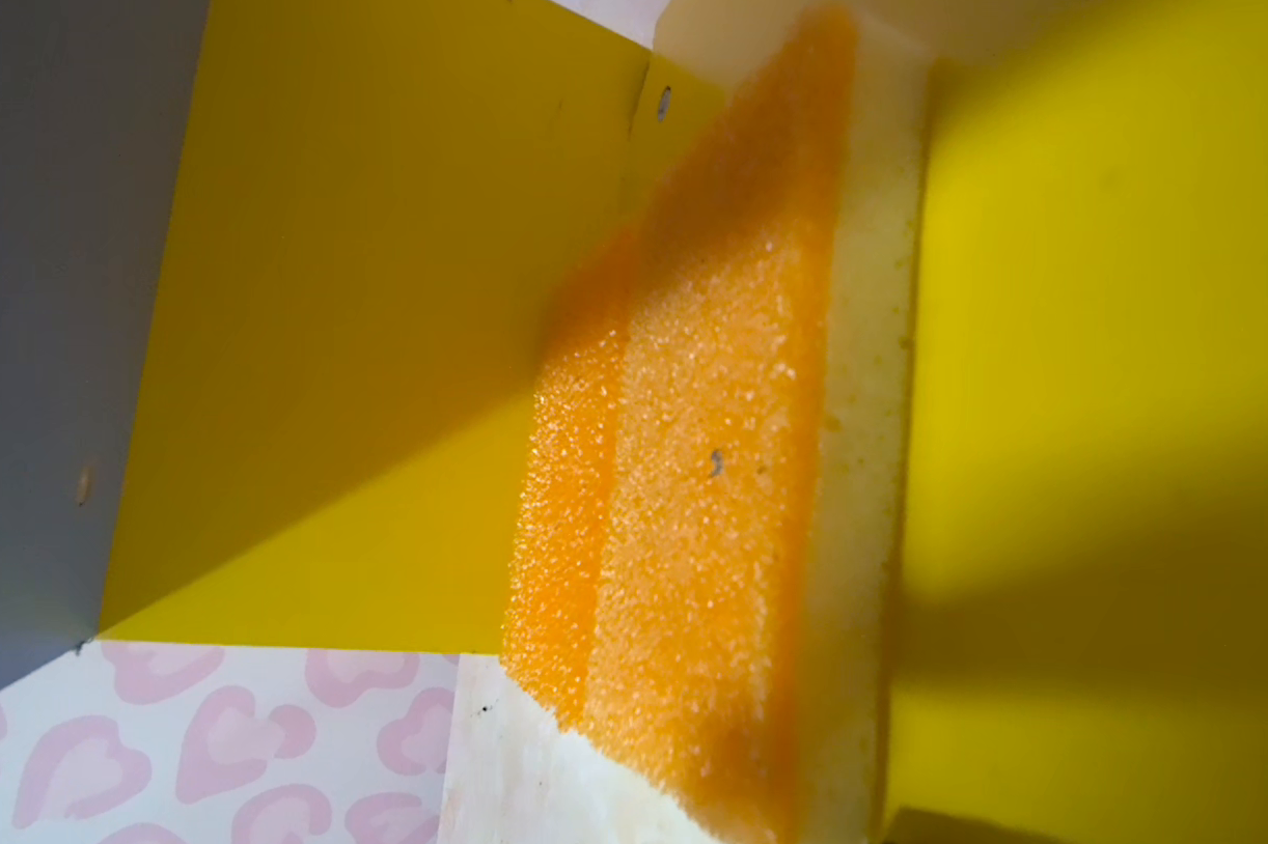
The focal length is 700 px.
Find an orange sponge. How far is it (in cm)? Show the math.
Location: (708, 521)
Edges: (682, 802), (742, 88)
Size in pixels = sqrt((742 - 682)^2 + (802 - 88)^2) = 717 px
Actual size ≈ 11.0 cm
Depth = focal length * actual size / size in pixels = 700 * 11.0 / 717 = 10.7 cm
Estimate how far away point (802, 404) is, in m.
0.095
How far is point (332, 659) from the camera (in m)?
0.501
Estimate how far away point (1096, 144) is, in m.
0.083
